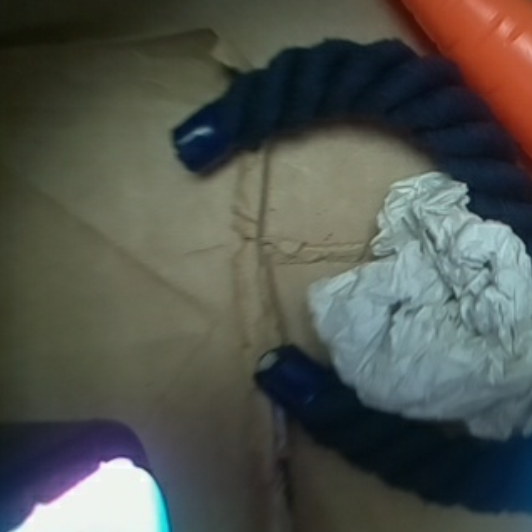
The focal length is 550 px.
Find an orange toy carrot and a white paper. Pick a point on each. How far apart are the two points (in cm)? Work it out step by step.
Orange toy carrot: at (526, 61), depth ≈ 12.3 cm
White paper: at (444, 303), depth ≈ 11.5 cm
Offset in the image plane ≈ 5.8 cm
Depth offset = 12.3 − 11.5 = 0.8 cm
Total distance = √(offset in the image plane² + depth offset²) = √(5.8² + 0.8²) = 5.9 cm
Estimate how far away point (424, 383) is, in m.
0.11
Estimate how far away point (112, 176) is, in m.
0.14
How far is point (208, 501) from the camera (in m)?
0.14
